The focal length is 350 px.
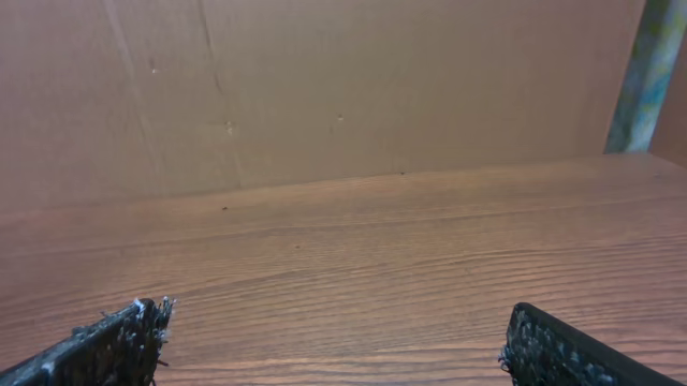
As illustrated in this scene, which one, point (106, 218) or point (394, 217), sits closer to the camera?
point (394, 217)

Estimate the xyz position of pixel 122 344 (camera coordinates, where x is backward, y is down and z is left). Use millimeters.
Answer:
(-76, 34, 48)

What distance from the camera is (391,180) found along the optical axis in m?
0.61

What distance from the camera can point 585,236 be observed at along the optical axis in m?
0.41

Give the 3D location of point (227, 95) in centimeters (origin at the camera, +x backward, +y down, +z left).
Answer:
(-57.6, -15.8, 18.8)

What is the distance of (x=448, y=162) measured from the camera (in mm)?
629

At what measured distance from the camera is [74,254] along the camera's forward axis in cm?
49.0

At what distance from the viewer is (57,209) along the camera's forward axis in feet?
2.11

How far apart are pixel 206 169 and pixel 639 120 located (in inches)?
30.22

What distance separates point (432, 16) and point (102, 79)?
0.53m

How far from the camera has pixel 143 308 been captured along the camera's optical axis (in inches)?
3.32

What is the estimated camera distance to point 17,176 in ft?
2.06

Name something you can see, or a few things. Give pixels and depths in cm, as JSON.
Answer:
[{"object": "brown board wall", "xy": [321, 87], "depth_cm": 57.1}]

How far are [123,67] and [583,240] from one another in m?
0.70

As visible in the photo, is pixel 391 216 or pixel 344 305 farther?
pixel 391 216

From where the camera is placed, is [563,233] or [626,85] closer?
[563,233]

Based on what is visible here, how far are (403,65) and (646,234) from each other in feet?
1.29

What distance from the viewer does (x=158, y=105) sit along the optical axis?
580mm
